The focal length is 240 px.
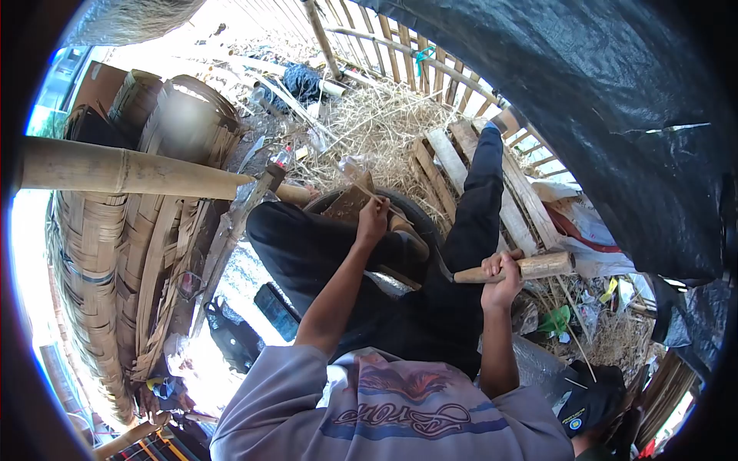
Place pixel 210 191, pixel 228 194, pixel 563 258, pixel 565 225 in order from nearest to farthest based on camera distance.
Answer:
pixel 563 258, pixel 210 191, pixel 228 194, pixel 565 225

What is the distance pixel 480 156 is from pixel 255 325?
0.912 metres

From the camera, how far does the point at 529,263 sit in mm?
304

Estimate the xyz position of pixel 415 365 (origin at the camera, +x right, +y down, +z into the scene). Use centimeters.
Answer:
(6.0, 22.2, 32.8)

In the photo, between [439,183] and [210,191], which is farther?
[439,183]

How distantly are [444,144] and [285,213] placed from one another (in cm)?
64.1

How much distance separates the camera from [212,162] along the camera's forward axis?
0.526m

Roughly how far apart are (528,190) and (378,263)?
0.645 m

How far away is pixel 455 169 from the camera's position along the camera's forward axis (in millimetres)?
798

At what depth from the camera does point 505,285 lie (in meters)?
0.326

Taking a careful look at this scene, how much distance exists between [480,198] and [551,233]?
46.6cm

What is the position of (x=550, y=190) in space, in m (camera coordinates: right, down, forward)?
(0.728, -0.152, 0.794)

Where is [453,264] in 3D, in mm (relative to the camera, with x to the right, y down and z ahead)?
(168, 83, 498)

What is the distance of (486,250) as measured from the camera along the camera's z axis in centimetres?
49.4

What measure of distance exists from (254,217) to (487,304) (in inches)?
18.99

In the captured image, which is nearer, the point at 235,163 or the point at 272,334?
the point at 272,334

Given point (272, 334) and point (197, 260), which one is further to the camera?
point (197, 260)

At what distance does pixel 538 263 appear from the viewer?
0.287m

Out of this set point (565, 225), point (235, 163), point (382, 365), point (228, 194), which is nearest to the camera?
point (382, 365)

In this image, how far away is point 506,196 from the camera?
2.570ft

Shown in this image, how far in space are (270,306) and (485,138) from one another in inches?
34.37

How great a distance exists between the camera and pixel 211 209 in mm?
686

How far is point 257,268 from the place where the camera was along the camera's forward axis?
2.059ft
